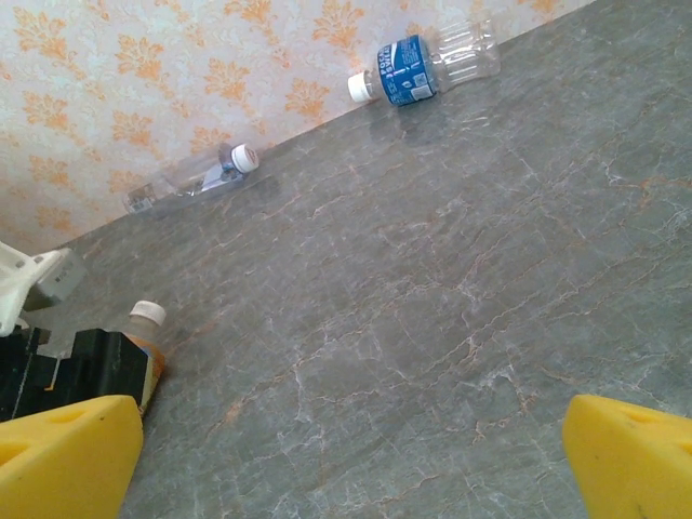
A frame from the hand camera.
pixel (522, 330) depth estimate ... 28.2 cm
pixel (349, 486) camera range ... 27.1 cm
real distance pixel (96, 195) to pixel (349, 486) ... 54.2 cm
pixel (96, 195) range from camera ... 59.9 cm
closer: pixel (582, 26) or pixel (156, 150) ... pixel (582, 26)
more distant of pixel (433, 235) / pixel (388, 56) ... pixel (388, 56)
